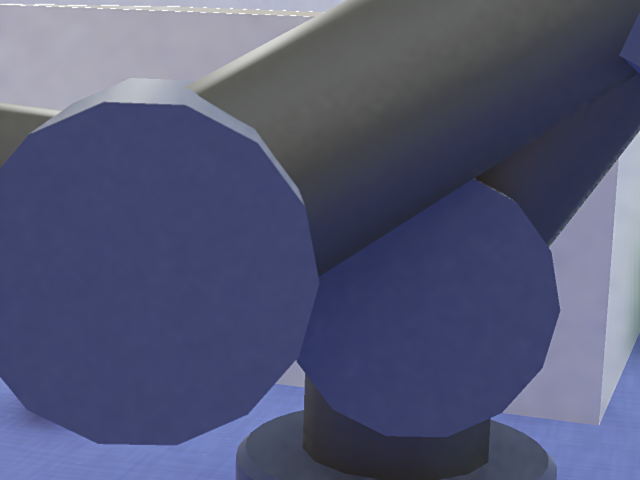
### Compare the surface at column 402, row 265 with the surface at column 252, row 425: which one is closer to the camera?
That would be the surface at column 402, row 265.

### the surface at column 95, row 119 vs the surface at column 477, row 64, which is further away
The surface at column 477, row 64 is deeper.

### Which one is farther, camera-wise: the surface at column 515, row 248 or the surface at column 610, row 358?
My answer is the surface at column 610, row 358.

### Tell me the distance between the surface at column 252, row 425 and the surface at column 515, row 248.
About 0.257 m.

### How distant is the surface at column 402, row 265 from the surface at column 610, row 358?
Around 0.301 m.

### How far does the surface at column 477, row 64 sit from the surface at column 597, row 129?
Looks like 0.085 m.

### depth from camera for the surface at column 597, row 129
Looks like 0.537 m.

